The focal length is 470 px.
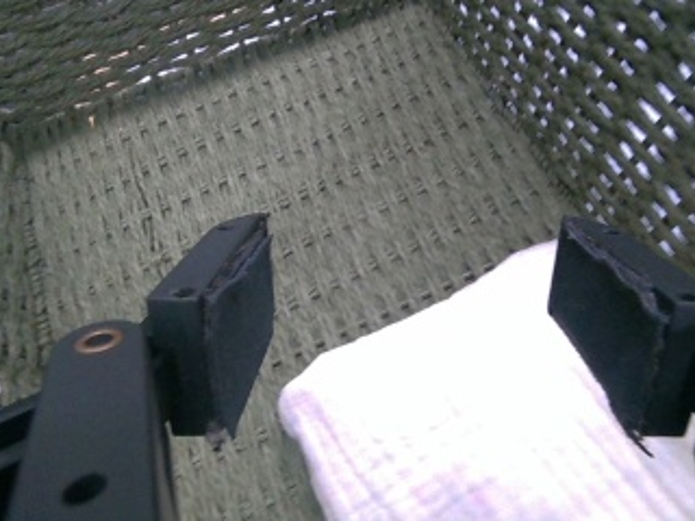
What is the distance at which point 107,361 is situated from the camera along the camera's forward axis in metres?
0.070

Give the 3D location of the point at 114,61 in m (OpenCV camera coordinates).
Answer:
(-0.125, -0.107, 0.262)

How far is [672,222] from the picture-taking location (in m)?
0.159

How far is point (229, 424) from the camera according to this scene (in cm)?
8.3

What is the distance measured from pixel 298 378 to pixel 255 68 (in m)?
0.188

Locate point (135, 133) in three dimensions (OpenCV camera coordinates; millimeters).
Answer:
(-117, -70, 269)

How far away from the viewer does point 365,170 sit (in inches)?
9.39

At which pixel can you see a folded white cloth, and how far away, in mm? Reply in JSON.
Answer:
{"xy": [476, 433], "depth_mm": 162}

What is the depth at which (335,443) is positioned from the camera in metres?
0.166

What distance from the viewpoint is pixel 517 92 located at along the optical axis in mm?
222

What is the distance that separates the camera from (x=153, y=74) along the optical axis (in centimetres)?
27.7

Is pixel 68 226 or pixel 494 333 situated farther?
pixel 68 226

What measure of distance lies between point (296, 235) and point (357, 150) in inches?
2.18

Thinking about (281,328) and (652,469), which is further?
(281,328)

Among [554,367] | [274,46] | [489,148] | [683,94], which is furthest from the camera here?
[274,46]

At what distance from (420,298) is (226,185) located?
116 mm

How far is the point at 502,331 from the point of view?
174mm

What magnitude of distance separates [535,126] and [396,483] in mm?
169
